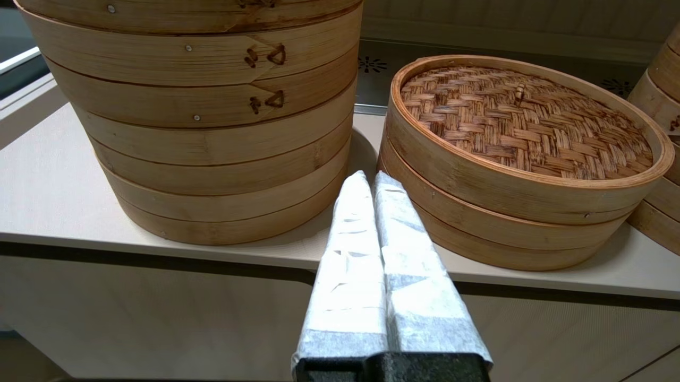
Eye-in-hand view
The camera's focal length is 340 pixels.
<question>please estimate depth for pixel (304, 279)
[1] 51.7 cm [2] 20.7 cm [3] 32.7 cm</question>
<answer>[3]</answer>
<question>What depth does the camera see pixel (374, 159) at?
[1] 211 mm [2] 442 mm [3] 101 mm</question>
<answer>[2]</answer>
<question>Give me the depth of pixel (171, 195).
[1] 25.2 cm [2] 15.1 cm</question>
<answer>[1]</answer>
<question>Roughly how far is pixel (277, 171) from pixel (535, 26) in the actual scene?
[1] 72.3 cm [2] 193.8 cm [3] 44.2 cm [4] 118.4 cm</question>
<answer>[1]</answer>
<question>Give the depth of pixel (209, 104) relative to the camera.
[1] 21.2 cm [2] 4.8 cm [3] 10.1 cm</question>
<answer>[1]</answer>
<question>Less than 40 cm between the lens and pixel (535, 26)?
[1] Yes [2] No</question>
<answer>[2]</answer>
